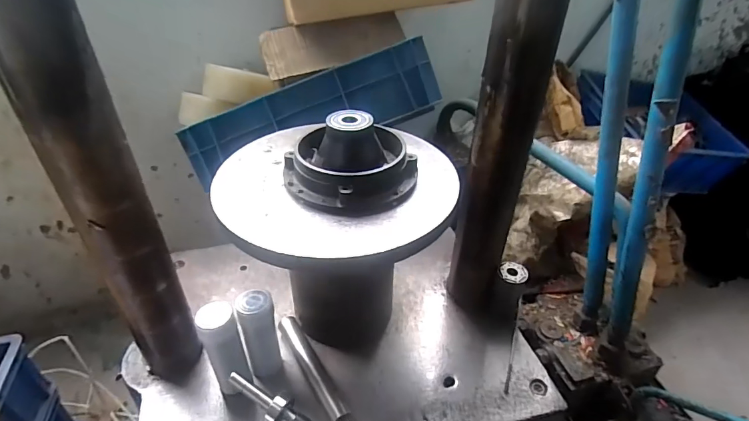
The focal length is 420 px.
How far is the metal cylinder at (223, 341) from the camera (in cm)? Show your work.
Edges: (209, 302), (235, 394)
Real size ≈ 10.3 cm
Apparent size = sqrt((235 - 209)^2 + (394 - 302)^2) = 96 px
Depth = focal length * real size / apparent size = 420 * 10.3 / 96 = 45.1 cm
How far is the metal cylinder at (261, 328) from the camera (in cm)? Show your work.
Edges: (250, 289), (268, 376)
Real size ≈ 9.9 cm
Apparent size = sqrt((268 - 250)^2 + (376 - 289)^2) = 89 px
Depth = focal length * real size / apparent size = 420 * 9.9 / 89 = 46.7 cm
